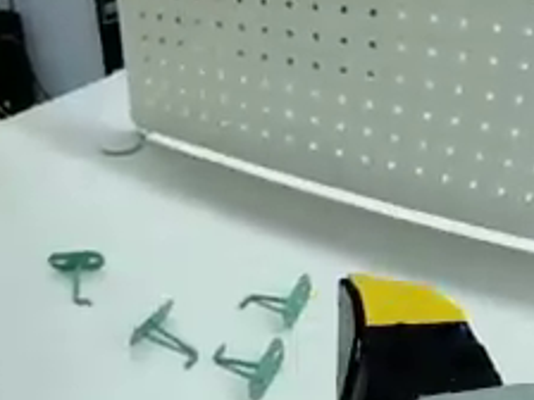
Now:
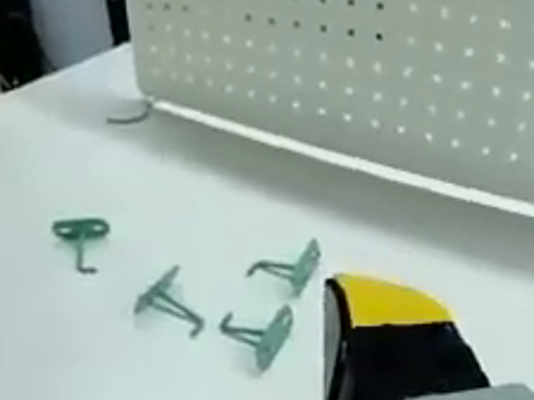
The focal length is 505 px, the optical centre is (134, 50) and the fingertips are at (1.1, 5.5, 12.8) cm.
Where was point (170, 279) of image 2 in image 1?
[165, 313]
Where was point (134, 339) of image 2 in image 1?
[129, 370]
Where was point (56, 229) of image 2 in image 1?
[52, 261]
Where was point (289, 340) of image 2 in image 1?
[281, 373]
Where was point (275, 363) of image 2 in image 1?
[267, 394]
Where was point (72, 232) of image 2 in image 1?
[68, 263]
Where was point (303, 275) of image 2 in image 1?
[295, 308]
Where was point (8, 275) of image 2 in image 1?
[3, 304]
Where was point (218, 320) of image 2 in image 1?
[211, 352]
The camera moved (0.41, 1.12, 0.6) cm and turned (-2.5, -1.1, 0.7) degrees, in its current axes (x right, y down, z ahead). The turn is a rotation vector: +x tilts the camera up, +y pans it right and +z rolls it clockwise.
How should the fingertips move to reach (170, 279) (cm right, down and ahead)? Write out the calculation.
Same point in image 1: (165, 313)
Lens distortion: too large to triangulate
Depth ~ 30.5 cm
Right of the camera ~ 2.4 cm
Down from the camera ~ 15.0 cm
From the fingertips = (right, down, depth) - fingertips = (2.4, 15.0, 30.5) - (1.1, 5.5, 12.8) = (1.3, 9.5, 17.7) cm
Would closing now pinch that exact spot? no
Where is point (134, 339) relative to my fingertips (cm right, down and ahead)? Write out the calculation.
Same point in image 1: (129, 370)
Lens distortion: too large to triangulate
Depth ~ 27.6 cm
Right of the camera ~ 0.0 cm
Down from the camera ~ 18.0 cm
From the fingertips = (right, down, depth) - fingertips = (0.0, 18.0, 27.6) - (1.1, 5.5, 12.8) = (-1.1, 12.5, 14.8) cm
Would closing now pinch that exact spot? no
